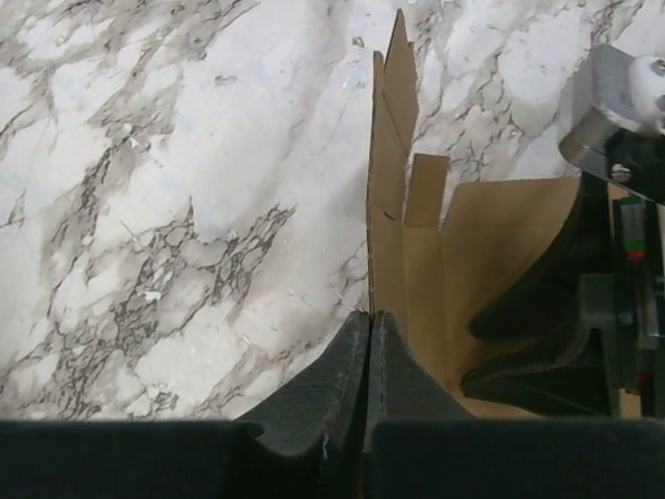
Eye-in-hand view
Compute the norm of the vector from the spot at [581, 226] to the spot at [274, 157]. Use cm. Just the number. 17.4
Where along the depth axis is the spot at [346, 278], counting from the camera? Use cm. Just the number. 32.2
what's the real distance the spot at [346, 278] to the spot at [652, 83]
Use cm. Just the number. 19.5
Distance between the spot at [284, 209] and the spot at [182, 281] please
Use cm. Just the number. 7.0
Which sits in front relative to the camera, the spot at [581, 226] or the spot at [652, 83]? spot at [652, 83]
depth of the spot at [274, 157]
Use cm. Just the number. 32.6
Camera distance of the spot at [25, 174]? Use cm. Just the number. 33.1
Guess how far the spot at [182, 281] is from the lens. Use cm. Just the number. 32.5
